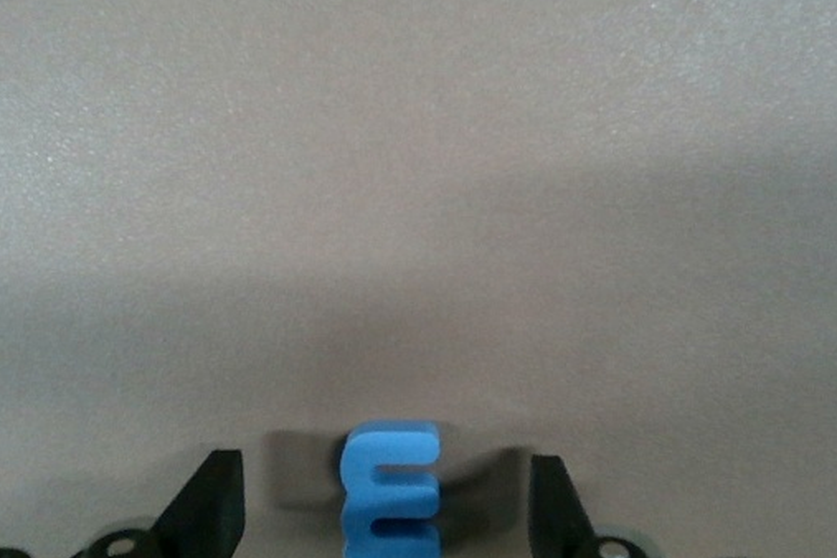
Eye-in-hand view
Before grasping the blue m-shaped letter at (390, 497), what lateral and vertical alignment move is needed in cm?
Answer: 0.2 right, 0.5 up
